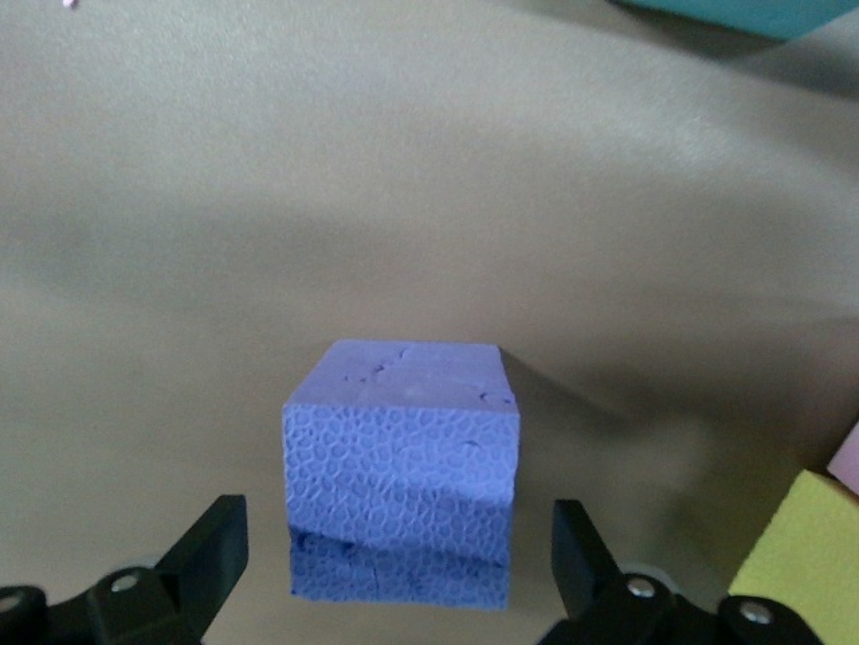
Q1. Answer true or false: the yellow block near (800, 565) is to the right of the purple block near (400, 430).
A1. true

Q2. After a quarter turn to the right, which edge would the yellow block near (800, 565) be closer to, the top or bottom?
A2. bottom

